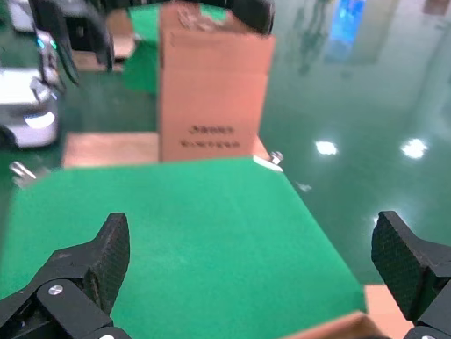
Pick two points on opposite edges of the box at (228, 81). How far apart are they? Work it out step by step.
Actual size ≈ 38.8 cm
Edges: (160, 81), (267, 81)
Apparent size = 267 - 160 = 107 px
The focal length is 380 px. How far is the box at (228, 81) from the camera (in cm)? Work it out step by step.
Distance from the camera = focal length · actual size / apparent size = 380 · 38.8 / 107 = 137.8 cm
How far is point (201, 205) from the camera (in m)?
0.791
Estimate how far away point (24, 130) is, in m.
1.905
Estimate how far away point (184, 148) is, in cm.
153.6
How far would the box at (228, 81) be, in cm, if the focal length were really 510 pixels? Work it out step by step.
Distance from the camera = focal length · actual size / apparent size = 510 · 38.8 / 107 = 184.9 cm
